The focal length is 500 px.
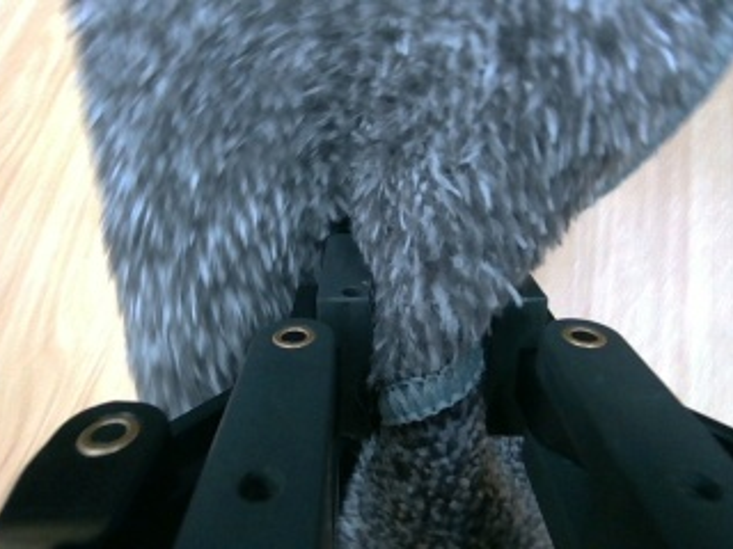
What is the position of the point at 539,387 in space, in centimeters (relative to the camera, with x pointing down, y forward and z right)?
(1.8, 7.7, 2.7)

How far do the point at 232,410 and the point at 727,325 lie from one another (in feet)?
0.47

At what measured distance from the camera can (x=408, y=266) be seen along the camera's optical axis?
8.6cm

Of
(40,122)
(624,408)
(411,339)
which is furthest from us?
(40,122)

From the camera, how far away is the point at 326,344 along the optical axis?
7.6cm

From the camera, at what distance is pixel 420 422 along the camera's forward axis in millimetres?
85

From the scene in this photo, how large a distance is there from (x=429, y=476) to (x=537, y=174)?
57 millimetres

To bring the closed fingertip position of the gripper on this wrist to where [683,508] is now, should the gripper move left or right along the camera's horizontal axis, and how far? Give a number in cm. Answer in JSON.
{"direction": "right", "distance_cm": 1.9}

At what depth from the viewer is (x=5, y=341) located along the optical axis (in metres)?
0.18

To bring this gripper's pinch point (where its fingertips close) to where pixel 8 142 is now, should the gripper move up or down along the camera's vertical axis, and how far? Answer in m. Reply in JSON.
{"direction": "up", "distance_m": 0.058}

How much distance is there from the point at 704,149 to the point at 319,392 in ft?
0.52

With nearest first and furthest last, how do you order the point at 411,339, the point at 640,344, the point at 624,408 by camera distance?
the point at 624,408
the point at 411,339
the point at 640,344

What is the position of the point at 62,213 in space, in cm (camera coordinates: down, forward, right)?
(-2.4, 19.5, -11.8)

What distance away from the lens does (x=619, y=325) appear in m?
0.14

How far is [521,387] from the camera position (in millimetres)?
84

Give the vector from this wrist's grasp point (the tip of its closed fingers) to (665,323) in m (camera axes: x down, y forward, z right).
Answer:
(0.012, 0.031, 0.075)

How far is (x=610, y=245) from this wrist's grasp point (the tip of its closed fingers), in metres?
0.08

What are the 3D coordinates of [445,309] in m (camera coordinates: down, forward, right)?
(0.006, 0.084, 0.013)

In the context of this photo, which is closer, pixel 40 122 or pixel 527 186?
pixel 527 186

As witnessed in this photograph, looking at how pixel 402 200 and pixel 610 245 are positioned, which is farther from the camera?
pixel 610 245

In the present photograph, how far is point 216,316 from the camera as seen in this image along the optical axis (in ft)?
0.35

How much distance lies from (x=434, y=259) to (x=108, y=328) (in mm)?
135

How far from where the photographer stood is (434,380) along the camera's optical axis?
0.08m

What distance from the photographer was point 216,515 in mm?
49

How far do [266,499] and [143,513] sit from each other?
15 millimetres

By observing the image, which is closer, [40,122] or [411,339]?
[411,339]
